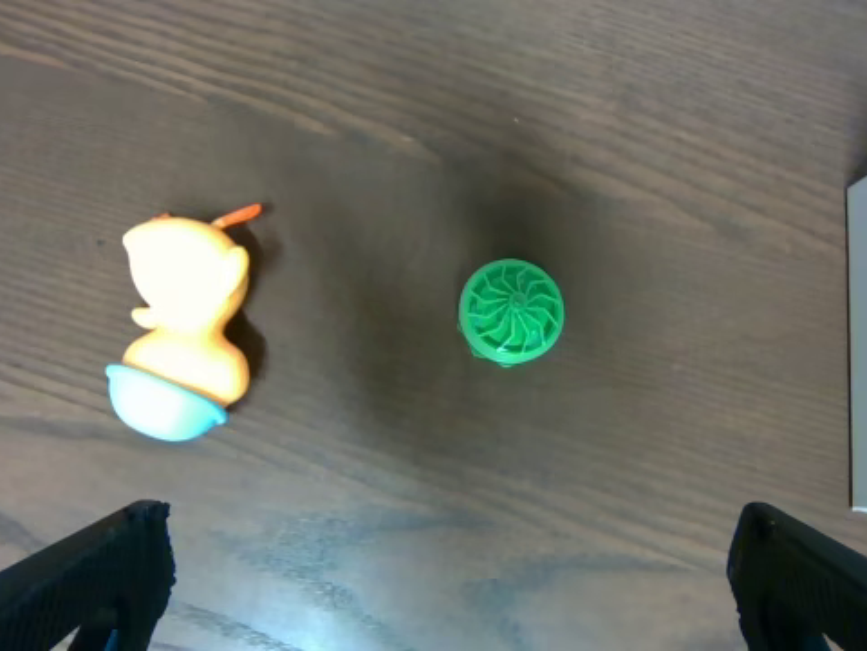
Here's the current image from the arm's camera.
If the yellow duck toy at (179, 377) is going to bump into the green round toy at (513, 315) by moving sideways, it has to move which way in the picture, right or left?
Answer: right
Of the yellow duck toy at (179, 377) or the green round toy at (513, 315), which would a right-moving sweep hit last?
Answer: the green round toy
